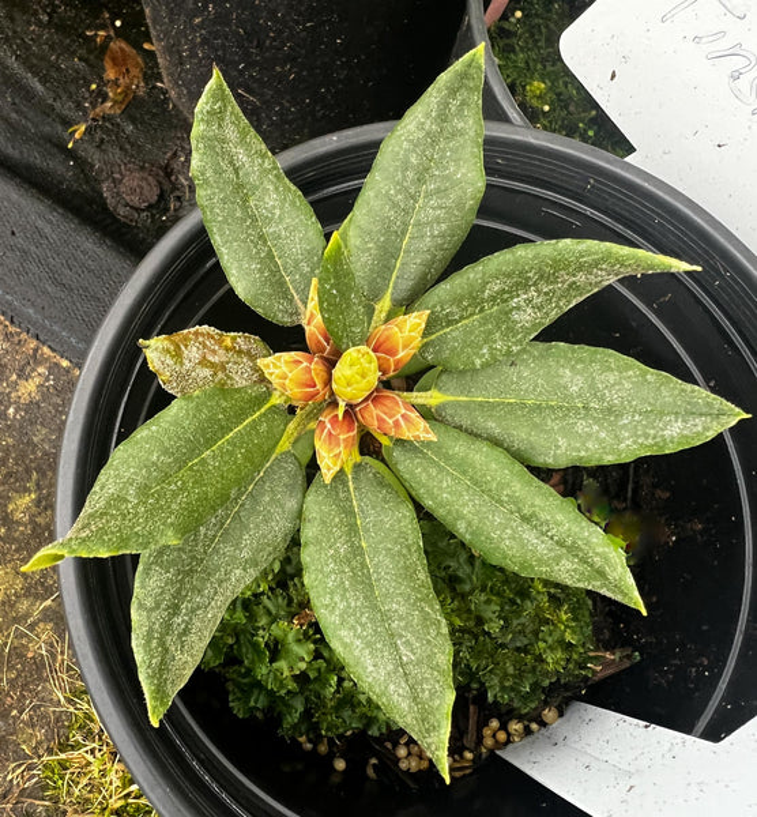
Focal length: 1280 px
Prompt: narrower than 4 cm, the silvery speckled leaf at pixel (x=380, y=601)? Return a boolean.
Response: true

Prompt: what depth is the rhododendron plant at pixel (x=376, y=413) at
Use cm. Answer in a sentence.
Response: It's roughly 31.0 cm from the lens.

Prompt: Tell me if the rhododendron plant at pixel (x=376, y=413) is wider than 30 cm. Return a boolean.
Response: false

